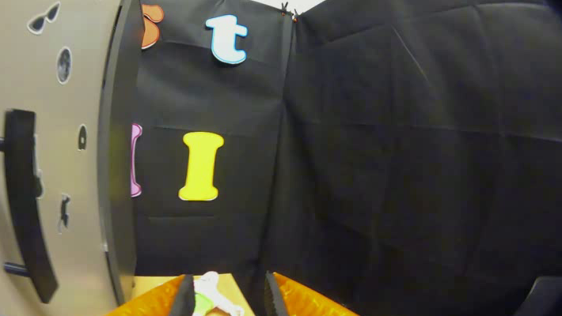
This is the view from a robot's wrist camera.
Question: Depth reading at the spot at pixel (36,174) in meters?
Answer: 0.137 metres

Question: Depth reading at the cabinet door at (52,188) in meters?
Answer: 0.171 metres

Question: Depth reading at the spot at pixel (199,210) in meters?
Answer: 0.994 metres

